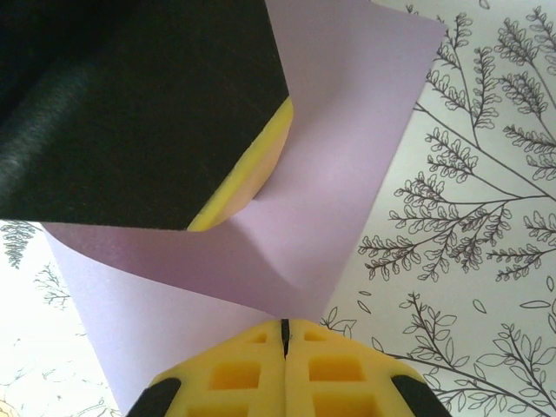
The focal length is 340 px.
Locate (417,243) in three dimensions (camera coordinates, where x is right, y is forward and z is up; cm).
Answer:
(4.5, 11.0, -1.2)

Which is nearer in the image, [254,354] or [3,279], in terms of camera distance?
[254,354]

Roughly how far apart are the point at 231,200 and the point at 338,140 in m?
0.05

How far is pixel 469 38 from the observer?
10.9 centimetres

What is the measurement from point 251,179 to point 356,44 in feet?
0.21

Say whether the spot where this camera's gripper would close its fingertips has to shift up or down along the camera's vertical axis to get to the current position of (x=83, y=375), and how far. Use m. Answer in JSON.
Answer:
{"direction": "down", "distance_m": 0.021}

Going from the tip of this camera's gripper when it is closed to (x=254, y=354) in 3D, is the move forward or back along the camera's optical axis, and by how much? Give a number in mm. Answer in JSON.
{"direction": "back", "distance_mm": 22}

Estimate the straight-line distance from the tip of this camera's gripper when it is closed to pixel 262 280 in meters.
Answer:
0.02

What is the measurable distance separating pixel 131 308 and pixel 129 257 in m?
0.02

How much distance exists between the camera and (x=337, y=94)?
0.11 meters

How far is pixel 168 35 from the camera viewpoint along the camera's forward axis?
0.165ft

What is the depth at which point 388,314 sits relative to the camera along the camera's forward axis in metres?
0.11

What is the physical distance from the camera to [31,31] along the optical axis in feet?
0.14

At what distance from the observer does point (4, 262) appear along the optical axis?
114mm

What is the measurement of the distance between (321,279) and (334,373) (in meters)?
0.04

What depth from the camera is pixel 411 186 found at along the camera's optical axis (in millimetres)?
110

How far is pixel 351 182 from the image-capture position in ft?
0.36

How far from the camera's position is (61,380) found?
0.372ft

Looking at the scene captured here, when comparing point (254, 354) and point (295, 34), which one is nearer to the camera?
point (254, 354)

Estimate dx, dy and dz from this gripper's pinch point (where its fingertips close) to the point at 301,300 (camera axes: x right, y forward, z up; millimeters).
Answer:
(6, 18, 6)

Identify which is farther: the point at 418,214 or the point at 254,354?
the point at 418,214

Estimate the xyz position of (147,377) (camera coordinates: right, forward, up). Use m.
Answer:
(-0.044, 0.111, -0.056)

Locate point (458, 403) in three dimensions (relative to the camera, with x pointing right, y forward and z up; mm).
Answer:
(58, 110, -64)

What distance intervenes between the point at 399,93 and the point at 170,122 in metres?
0.08

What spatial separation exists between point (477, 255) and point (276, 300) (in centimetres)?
6.7
